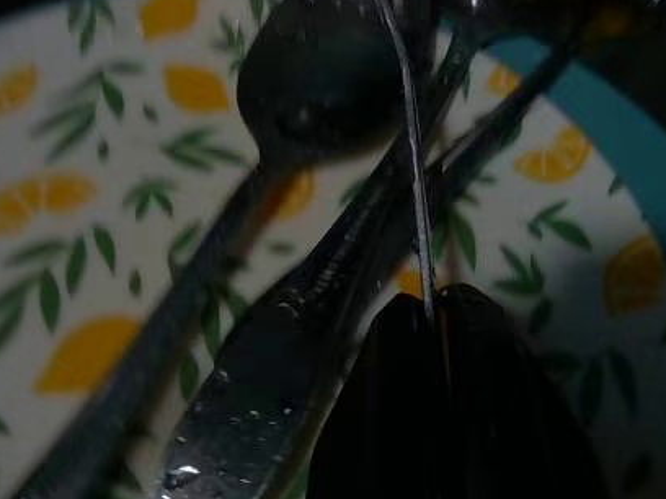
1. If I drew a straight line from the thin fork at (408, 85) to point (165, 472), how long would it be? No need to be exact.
Approximately 9 cm
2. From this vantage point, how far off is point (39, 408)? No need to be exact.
Approximately 12 cm
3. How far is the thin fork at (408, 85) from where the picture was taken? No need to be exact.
Approximately 15 cm
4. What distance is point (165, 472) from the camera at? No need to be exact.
Approximately 11 cm
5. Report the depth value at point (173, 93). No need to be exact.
Approximately 16 cm
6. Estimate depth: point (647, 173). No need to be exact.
Approximately 14 cm
